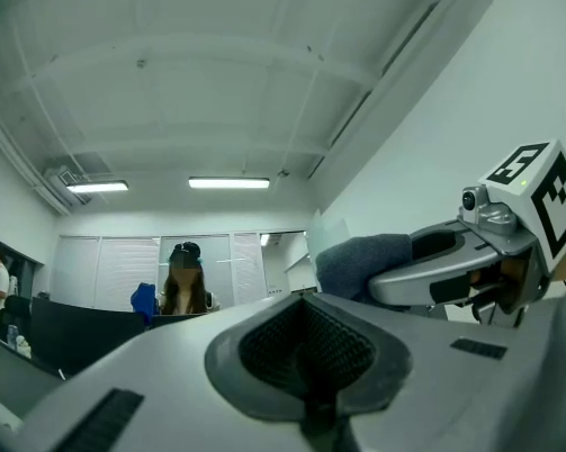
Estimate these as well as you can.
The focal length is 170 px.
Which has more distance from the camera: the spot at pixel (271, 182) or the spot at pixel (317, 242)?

the spot at pixel (271, 182)

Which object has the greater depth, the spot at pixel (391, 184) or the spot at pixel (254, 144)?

the spot at pixel (254, 144)

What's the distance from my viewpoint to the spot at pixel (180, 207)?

2.84 m

